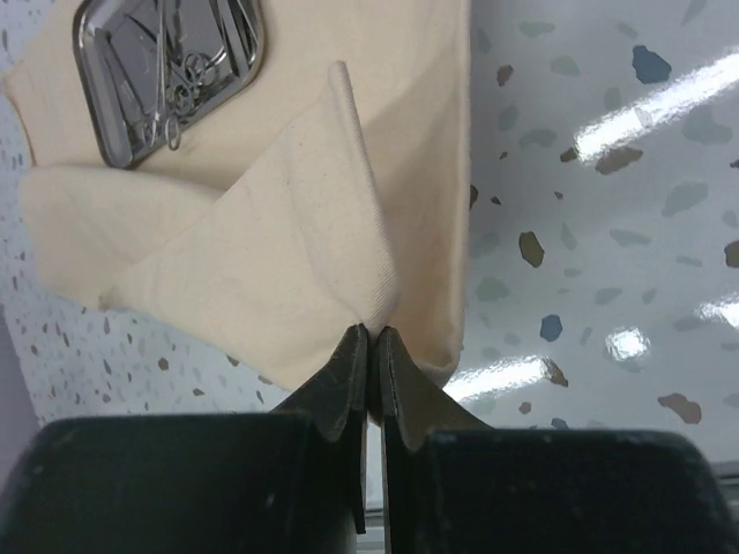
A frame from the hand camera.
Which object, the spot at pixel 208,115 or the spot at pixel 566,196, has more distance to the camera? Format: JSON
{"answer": "spot at pixel 208,115"}
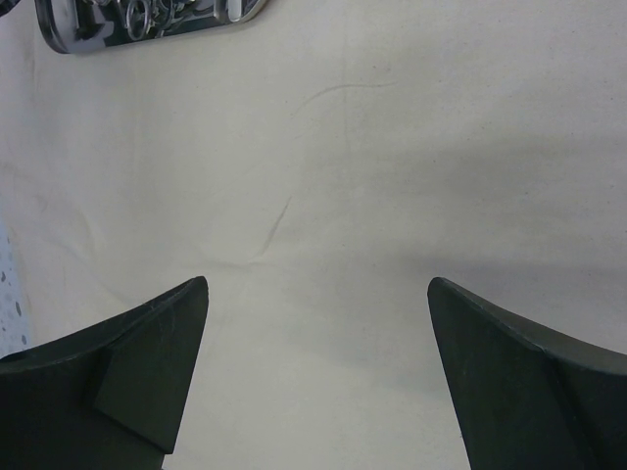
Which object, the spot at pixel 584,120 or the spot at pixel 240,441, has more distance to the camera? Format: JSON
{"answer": "spot at pixel 240,441"}
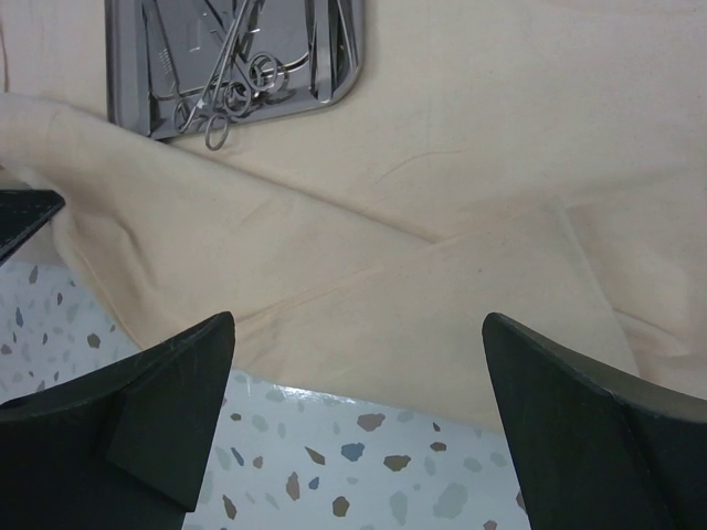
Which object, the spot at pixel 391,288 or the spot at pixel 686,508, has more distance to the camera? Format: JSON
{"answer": "spot at pixel 391,288"}
